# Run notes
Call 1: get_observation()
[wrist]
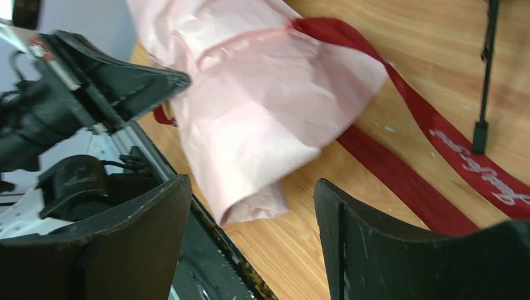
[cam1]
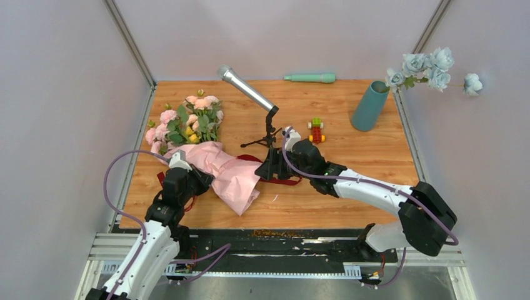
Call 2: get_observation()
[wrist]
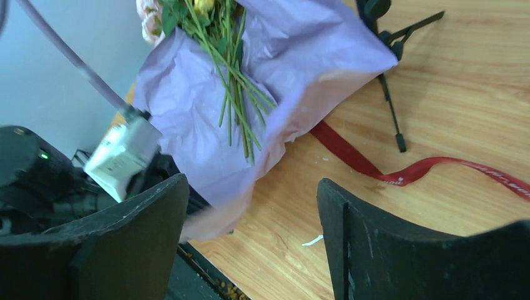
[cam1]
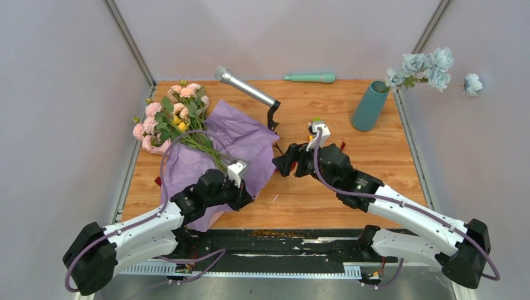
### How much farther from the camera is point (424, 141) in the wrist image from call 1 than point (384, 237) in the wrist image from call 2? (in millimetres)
145 millimeters.

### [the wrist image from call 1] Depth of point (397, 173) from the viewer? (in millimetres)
222 millimeters.

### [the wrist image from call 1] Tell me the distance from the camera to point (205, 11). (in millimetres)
252 millimeters.

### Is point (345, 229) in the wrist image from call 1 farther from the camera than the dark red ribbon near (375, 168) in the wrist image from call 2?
No.

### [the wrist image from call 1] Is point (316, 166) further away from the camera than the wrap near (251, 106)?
Yes.

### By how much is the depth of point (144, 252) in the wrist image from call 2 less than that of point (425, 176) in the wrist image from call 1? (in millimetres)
113 millimeters.

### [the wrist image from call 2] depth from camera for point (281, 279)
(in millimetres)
343 millimeters.

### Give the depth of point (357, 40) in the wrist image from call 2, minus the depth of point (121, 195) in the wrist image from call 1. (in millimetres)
-105 millimeters.

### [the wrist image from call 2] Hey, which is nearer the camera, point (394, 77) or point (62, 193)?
Point (62, 193).

